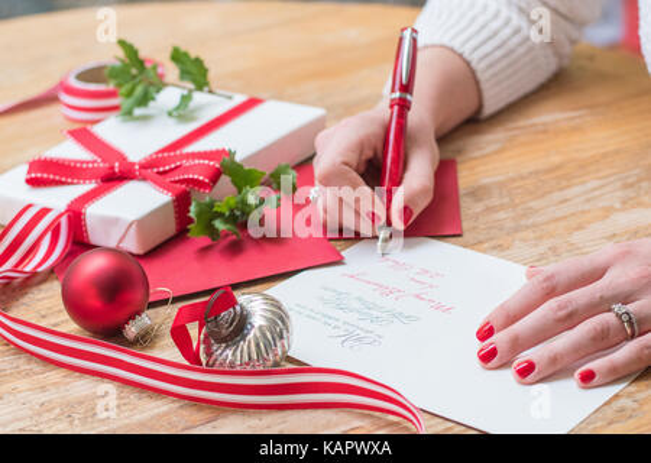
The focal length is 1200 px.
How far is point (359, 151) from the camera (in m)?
0.762
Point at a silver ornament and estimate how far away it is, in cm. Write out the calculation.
Position in the image: (246, 333)
Edges: (201, 349), (288, 320)
Size in pixels = √((288 - 201)² + (349 - 320)²) = 92 px
Real size ≈ 4.5 cm
Distance = focal length · real size / size in pixels = 1200 · 4.5 / 92 = 58.7 cm
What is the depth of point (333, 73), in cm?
99.2
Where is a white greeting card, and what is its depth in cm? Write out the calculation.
Position in the image: (427, 334)
Edges: (294, 277), (592, 410)
Size in pixels = √((592 - 294)² + (410 - 277)²) = 326 px
Real size ≈ 17.1 cm
Distance = focal length · real size / size in pixels = 1200 · 17.1 / 326 = 62.9 cm
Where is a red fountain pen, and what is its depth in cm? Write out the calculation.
Position in the image: (398, 126)
Edges: (381, 253), (410, 28)
Size in pixels = √((410 - 381)² + (253 - 28)²) = 227 px
Real size ≈ 14.6 cm
Distance = focal length · real size / size in pixels = 1200 · 14.6 / 227 = 77.2 cm
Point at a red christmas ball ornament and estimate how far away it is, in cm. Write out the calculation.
Position in the image: (107, 292)
Edges: (75, 259), (143, 333)
Size in pixels = √((143 - 75)² + (333 - 259)²) = 100 px
Real size ≈ 5.3 cm
Distance = focal length · real size / size in pixels = 1200 · 5.3 / 100 = 63.6 cm
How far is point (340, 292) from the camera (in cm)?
66.5
